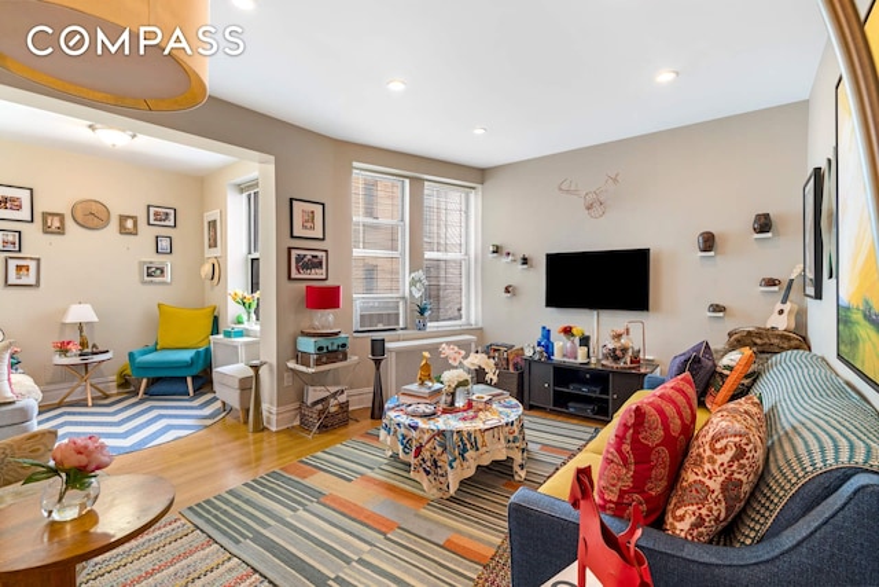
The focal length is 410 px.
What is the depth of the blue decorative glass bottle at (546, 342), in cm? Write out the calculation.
Opposite edges: (546, 326), (546, 358)
True span ≈ 32.9 cm
Apparent span = 358 - 326 = 32 px
Distance from the camera = focal length * true span / apparent span = 410 * 32.9 / 32 = 421.5 cm
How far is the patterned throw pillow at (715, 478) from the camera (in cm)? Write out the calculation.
Opposite edges: (752, 394), (694, 542)
True span ≈ 42.7 cm
Apparent span = sqrt((752 - 694)^2 + (542 - 394)^2) = 159 px
Distance from the camera = focal length * true span / apparent span = 410 * 42.7 / 159 = 110.1 cm
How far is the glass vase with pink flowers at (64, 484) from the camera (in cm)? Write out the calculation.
Opposite edges: (21, 485), (109, 451)
True span ≈ 31.0 cm
Apparent span = sqrt((109 - 21)^2 + (485 - 451)^2) = 94 px
Distance from the camera = focal length * true span / apparent span = 410 * 31.0 / 94 = 135.2 cm
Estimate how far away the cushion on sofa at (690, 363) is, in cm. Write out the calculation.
Opposite edges: (705, 340), (698, 399)
True span ≈ 35.8 cm
Apparent span = sqrt((705 - 698)^2 + (399 - 340)^2) = 59 px
Distance from the camera = focal length * true span / apparent span = 410 * 35.8 / 59 = 248.8 cm
